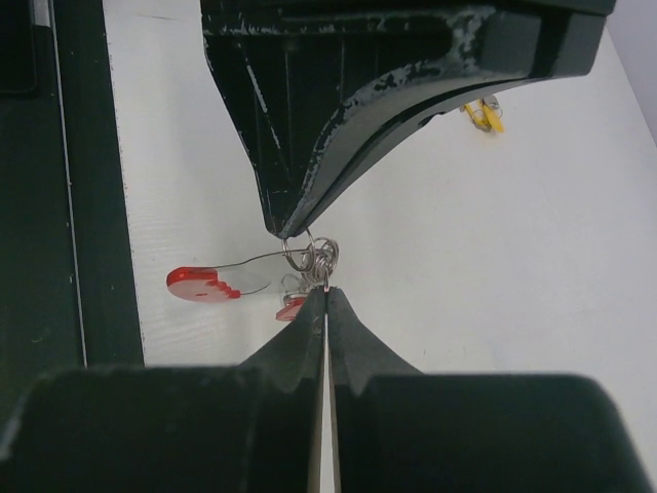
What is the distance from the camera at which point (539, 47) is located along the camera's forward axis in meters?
0.078

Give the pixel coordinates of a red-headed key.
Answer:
(291,307)

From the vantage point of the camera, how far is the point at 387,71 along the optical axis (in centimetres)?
8.1

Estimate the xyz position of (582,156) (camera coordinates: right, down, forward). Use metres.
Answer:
(0.323, -0.121, 0.507)

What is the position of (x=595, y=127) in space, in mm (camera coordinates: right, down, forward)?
(359, -167, 533)

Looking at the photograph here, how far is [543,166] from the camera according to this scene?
1.559 feet

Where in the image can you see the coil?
[321, 255]

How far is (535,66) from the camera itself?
0.080m

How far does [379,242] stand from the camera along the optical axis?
0.369 m

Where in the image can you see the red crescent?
(200, 285)

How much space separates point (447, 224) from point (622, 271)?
0.251m

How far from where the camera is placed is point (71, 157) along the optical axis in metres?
0.297

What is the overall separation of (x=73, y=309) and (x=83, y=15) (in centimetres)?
24.5

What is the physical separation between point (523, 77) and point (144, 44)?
14.08 inches

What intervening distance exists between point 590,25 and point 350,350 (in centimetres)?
8.5

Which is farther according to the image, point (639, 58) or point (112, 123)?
point (639, 58)

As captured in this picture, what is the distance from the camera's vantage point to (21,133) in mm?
284

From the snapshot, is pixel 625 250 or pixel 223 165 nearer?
pixel 223 165

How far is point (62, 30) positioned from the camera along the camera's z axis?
32.1 centimetres

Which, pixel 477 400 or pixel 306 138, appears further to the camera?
pixel 306 138
